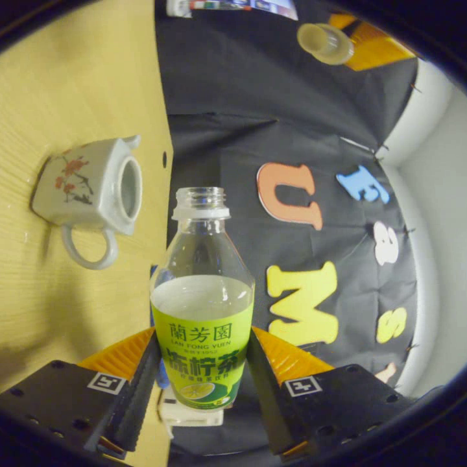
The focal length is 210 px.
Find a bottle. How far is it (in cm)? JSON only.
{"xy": [202, 281], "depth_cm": 10.5}
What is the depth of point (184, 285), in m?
0.105
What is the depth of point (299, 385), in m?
0.060
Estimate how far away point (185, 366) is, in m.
0.105
